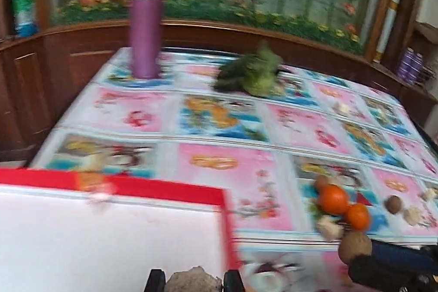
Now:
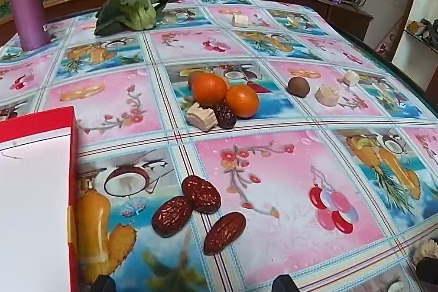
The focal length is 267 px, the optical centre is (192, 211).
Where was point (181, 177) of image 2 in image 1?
[312, 285]
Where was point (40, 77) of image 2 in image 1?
[160, 121]
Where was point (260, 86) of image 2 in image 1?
[364, 198]
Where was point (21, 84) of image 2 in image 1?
[137, 121]
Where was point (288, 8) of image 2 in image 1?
[377, 96]
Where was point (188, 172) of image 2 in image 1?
[317, 281]
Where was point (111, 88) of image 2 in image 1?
[242, 166]
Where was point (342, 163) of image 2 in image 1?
hidden
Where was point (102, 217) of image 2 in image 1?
out of view
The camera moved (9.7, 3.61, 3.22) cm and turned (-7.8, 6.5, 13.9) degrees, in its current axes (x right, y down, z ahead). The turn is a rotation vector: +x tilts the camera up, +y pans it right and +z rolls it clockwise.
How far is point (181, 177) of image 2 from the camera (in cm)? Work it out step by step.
In image 1: (312, 285)
Lens distortion: too large to triangulate
Depth by eye ≈ 19.5 cm
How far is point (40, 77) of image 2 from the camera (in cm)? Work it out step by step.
In image 1: (160, 121)
Lens distortion: too large to triangulate
Depth by eye ≈ 29.6 cm
